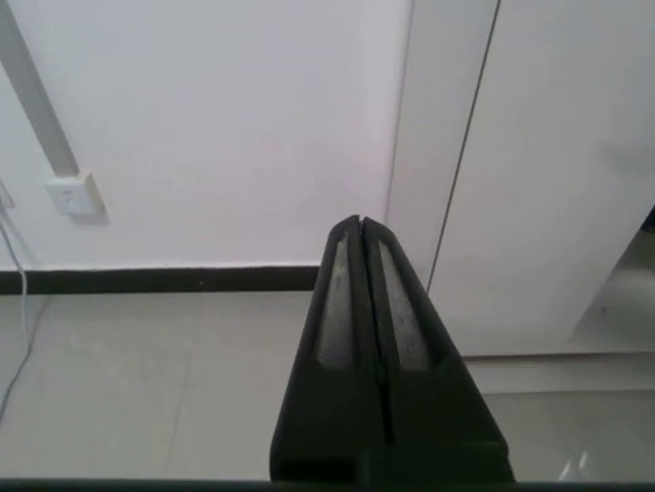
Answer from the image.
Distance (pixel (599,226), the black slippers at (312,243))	Not in the image
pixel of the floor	(135,384)
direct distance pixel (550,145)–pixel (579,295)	12 inches
